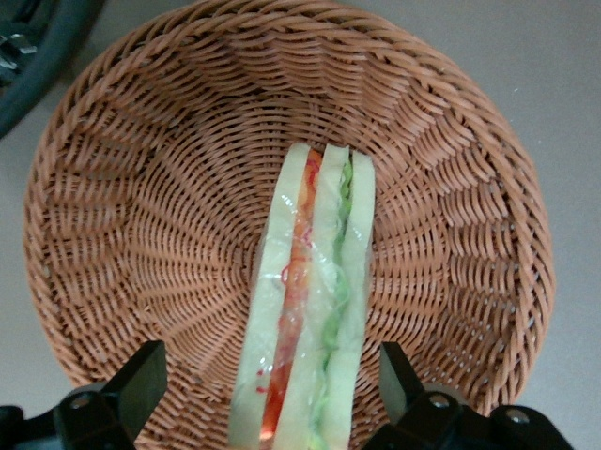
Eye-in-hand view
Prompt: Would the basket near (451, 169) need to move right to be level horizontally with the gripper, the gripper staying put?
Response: no

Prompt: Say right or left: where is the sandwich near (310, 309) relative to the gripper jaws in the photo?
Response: right

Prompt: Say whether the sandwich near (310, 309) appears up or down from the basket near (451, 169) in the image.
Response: down

